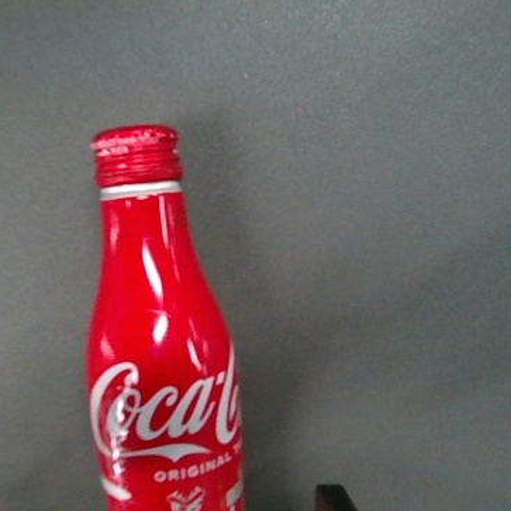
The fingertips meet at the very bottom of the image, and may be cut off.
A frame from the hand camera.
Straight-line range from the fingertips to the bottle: 3 centimetres.
